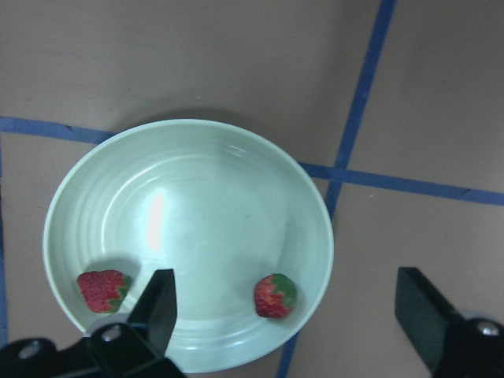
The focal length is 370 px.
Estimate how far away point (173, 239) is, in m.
0.27
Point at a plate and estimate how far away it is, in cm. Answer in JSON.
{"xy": [200, 198], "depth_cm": 26.2}
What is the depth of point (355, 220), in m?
0.28
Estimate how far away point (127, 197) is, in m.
0.26
